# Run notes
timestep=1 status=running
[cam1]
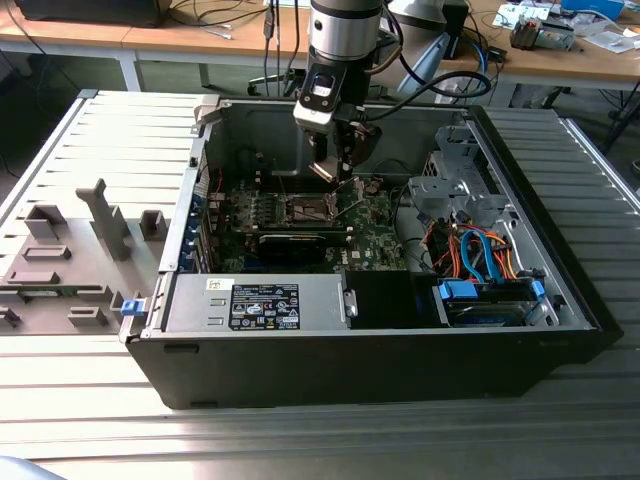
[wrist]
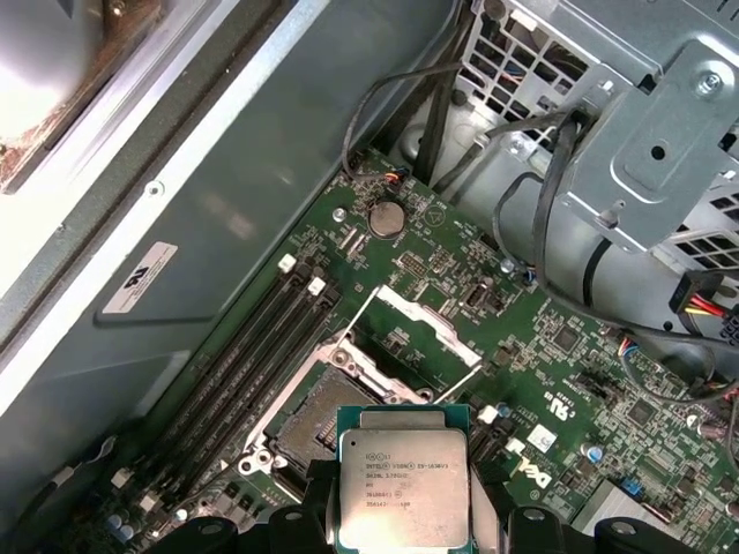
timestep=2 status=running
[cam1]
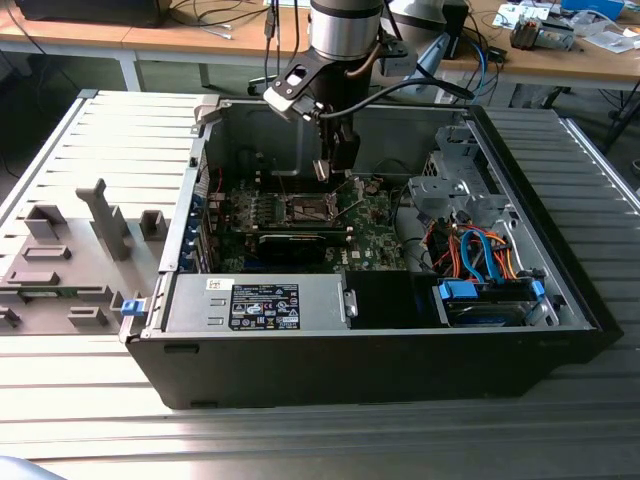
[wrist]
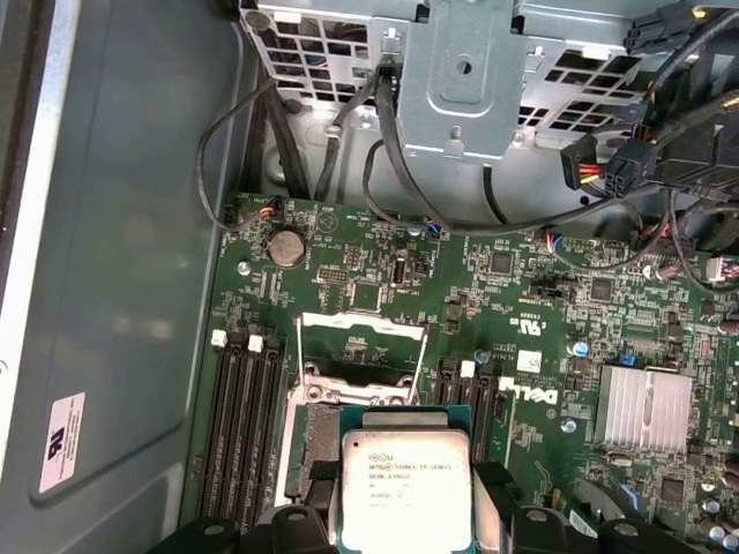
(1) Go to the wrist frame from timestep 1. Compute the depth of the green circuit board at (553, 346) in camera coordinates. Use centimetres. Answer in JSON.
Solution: {"value_cm": 25.9}
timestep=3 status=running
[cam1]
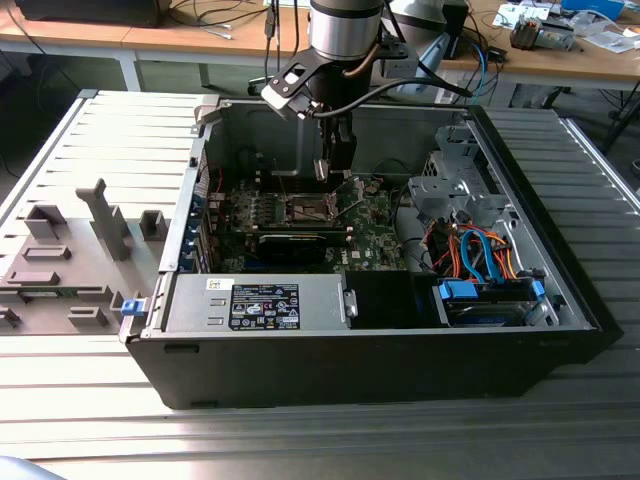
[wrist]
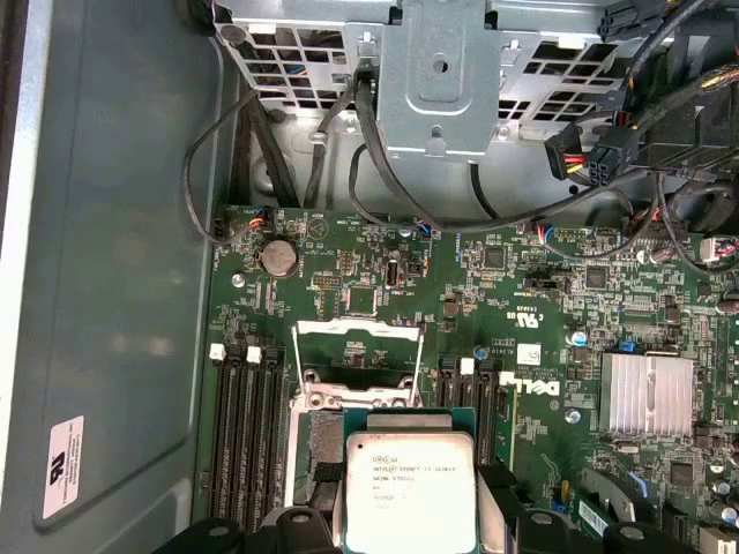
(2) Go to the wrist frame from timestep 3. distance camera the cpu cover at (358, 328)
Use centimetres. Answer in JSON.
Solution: {"value_cm": 25.9}
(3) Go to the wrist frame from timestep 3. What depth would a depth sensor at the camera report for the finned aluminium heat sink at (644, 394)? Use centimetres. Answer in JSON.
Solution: {"value_cm": 24.3}
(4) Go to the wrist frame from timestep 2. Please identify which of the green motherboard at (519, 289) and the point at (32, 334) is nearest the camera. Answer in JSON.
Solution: {"value": "point at (32, 334)"}
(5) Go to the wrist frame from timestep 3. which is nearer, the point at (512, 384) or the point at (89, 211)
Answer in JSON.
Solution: {"value": "point at (89, 211)"}
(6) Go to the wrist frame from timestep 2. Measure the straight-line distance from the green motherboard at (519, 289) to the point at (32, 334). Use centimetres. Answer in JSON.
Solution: {"value_cm": 22.4}
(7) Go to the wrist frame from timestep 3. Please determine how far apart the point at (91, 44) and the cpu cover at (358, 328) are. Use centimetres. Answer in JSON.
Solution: {"value_cm": 17.4}
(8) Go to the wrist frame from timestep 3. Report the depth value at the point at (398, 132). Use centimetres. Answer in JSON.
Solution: {"value_cm": 18.3}
